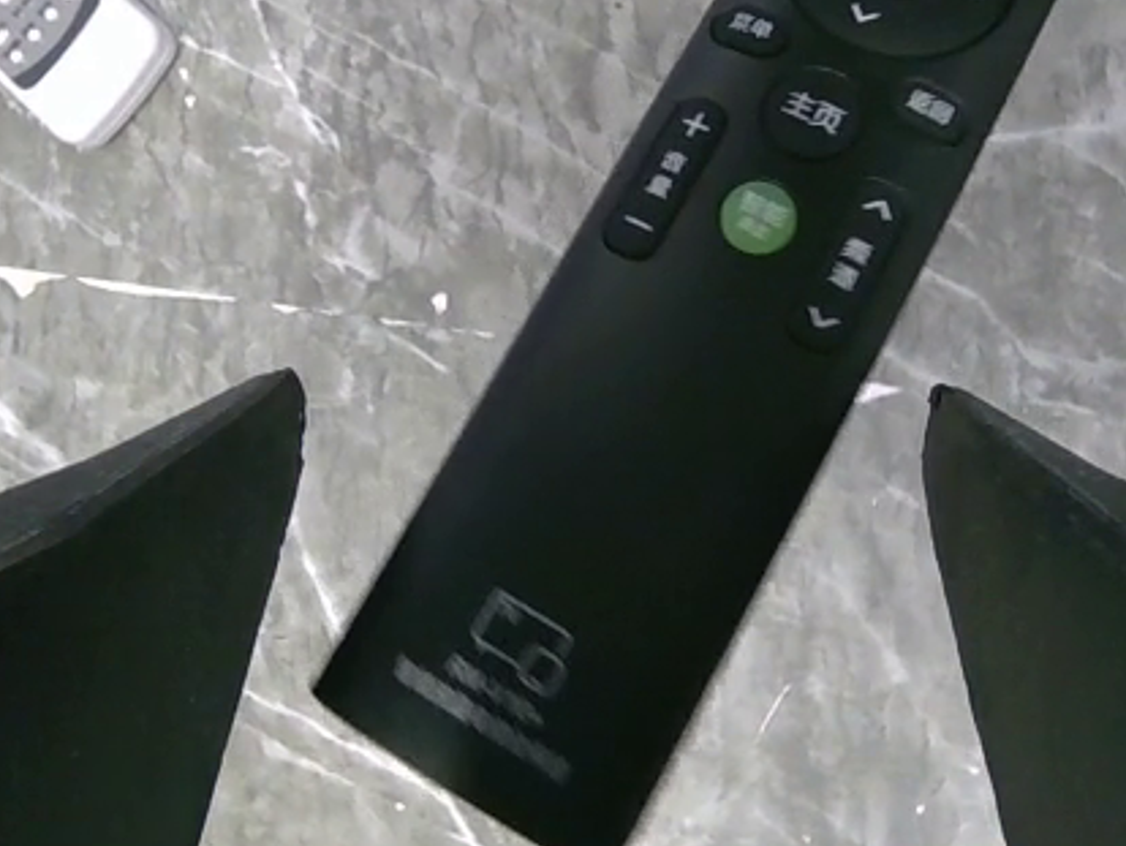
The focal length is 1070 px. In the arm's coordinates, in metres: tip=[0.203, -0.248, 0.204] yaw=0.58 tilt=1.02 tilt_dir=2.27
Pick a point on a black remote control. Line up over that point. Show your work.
Black remote control: pixel (545, 624)
Going straight down, the gripper lands at: (612, 410)
Error right in the image: about 0.000 m
Error up in the image: about -0.024 m
Image right, in the arm's axes = (cos(yaw), sin(yaw)) = (cos(0.58), sin(0.58)) = (0.836, 0.548)
Image up, in the arm's axes = (-sin(yaw), cos(yaw)) = (-0.548, 0.836)
Move = error right * image right + error up * image up = 0.000 * (0.836, 0.548) + (-0.024) * (-0.548, 0.836) = (0.013, -0.020) m
Goal = tip + move = (0.203, -0.248) + (0.013, -0.020) = (0.216, -0.268) m
Length of the move = sqrt(0.013^2 + (-0.020)^2) = 0.024 m
Lined up to begin with (within 0.02 m)? 0.024 >= 0.02, so no
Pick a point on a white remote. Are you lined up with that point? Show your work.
White remote: pixel (33, 6)
Going straight down, the gripper lands at: (612, 410)
Error right in the image: about -0.253 m
Error up in the image: about 0.141 m
Image right, in the arm's axes = (cos(yaw), sin(yaw)) = (cos(0.58), sin(0.58)) = (0.836, 0.548)
Image up, in the arm's axes = (-sin(yaw), cos(yaw)) = (-0.548, 0.836)
Move = error right * image right + error up * image up = -0.253 * (0.836, 0.548) + 0.141 * (-0.548, 0.836) = (-0.289, -0.021) m
Goal = tip + move = (0.203, -0.248) + (-0.289, -0.021) = (-0.086, -0.269) m
Length of the move = sqrt((-0.289)^2 + (-0.021)^2) = 0.290 m
Lined up (within 0.02 m)? 0.290 >= 0.02, so no
